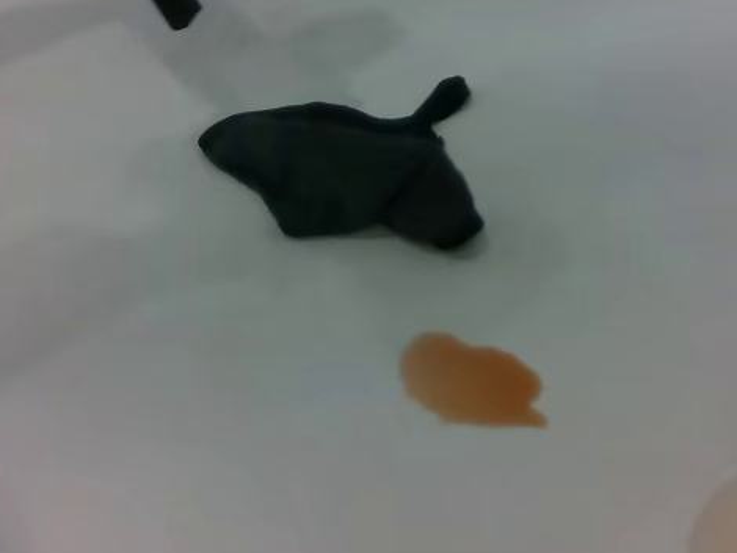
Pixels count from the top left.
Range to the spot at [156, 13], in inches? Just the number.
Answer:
23
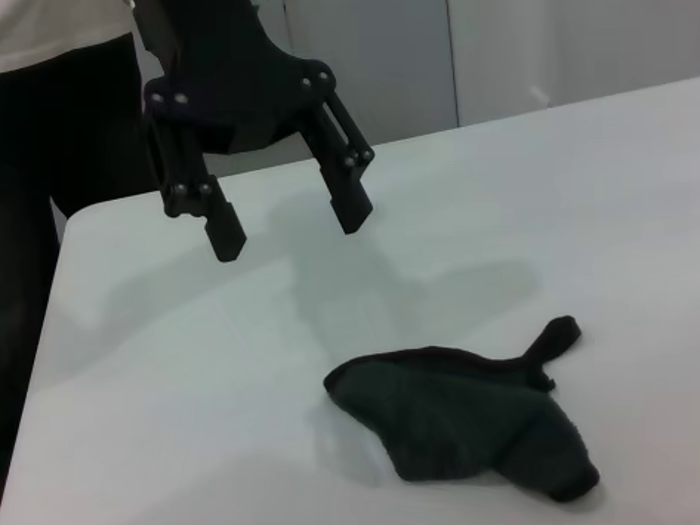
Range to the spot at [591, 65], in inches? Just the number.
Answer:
55
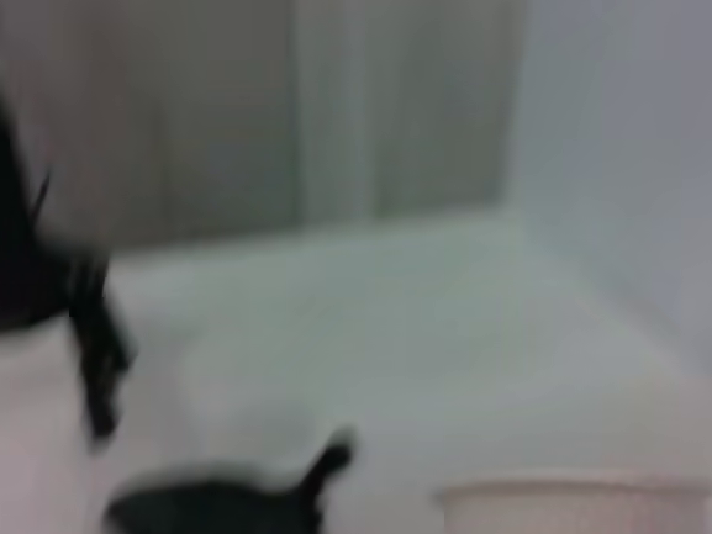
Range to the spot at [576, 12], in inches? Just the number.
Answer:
26
